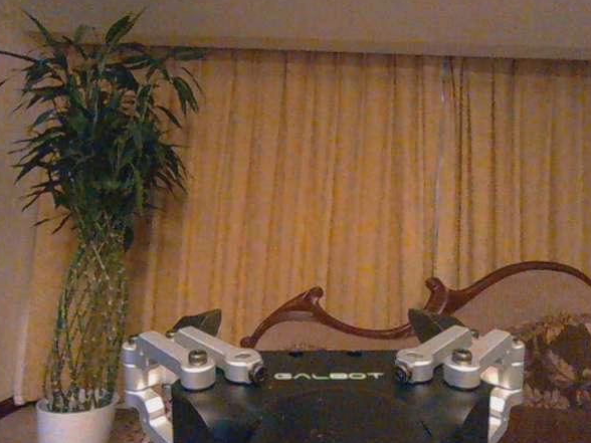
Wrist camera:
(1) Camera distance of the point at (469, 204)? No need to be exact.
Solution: 2.4 meters.
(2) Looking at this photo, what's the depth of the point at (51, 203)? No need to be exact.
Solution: 2.5 meters.
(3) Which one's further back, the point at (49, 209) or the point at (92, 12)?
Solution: The point at (49, 209).
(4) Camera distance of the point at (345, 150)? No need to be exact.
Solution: 2.5 meters.
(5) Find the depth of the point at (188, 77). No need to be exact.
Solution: 2.5 meters.
